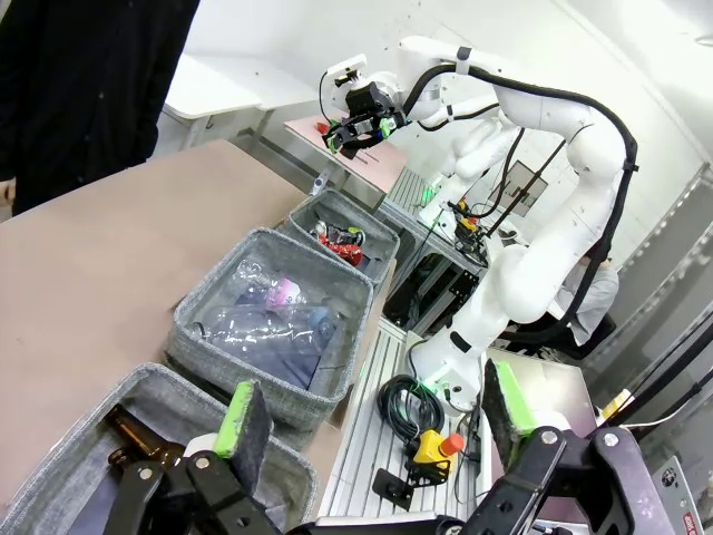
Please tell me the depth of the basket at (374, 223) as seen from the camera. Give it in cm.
100.1 cm
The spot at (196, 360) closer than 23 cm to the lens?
no
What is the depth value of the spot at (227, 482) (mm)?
92 mm
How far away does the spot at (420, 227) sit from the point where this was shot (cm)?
187.7 cm
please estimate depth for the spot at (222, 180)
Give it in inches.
34.7 in
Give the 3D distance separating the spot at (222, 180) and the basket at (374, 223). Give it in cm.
38.6 cm
